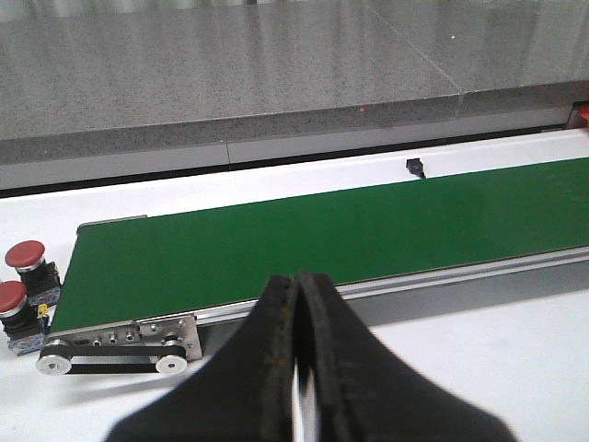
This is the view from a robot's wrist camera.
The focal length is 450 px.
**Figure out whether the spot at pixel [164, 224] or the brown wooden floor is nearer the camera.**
I can't answer that: there isn't a brown wooden floor in the photo.

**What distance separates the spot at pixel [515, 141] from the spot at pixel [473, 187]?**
Around 27.9 centimeters.

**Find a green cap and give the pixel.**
I don't see a green cap.

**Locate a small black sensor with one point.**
[414, 166]

